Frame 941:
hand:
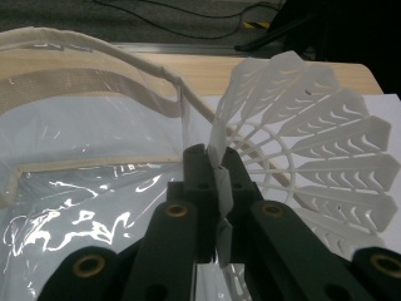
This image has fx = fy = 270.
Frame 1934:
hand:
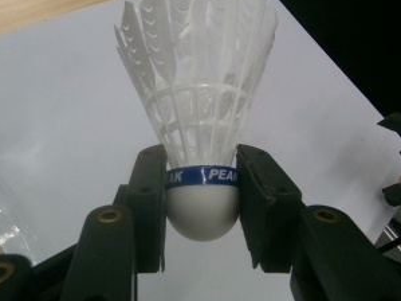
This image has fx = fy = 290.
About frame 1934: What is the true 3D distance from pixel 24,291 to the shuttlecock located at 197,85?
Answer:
0.061 metres
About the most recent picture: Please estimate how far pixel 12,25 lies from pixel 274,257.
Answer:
0.419 metres
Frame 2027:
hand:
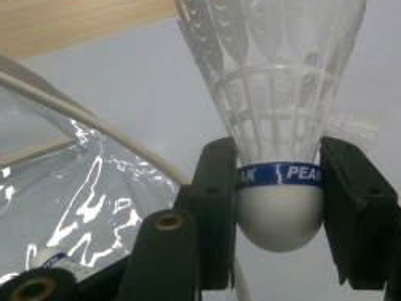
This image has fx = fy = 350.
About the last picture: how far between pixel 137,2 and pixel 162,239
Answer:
0.448 metres
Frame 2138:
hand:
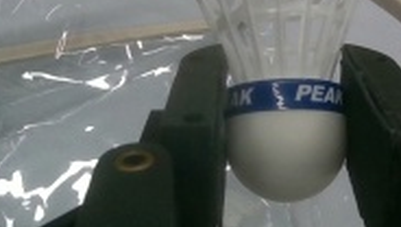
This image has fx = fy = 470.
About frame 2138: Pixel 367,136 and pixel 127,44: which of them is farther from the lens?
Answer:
pixel 127,44
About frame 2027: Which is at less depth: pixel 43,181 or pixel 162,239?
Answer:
pixel 162,239
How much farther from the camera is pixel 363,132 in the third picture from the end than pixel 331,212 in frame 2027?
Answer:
0.420 metres
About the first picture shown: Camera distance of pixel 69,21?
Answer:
1.236 metres
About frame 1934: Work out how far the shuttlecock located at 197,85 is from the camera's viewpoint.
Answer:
0.079 metres
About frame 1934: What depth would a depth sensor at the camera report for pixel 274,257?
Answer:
0.080 metres
